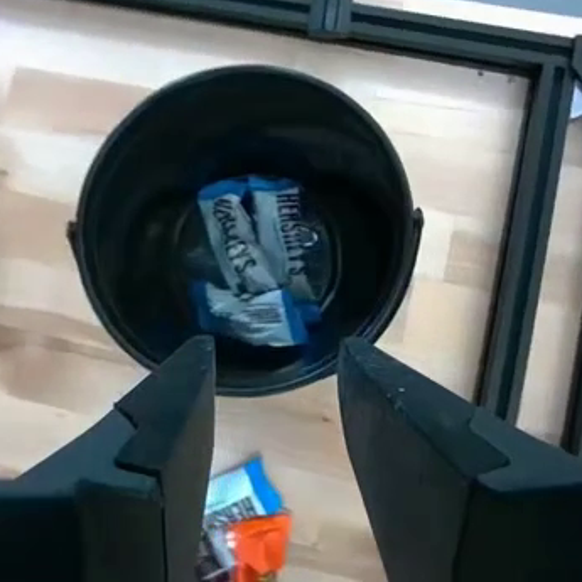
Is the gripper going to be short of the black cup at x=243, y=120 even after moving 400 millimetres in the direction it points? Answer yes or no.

no

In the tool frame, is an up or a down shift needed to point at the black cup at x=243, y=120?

up

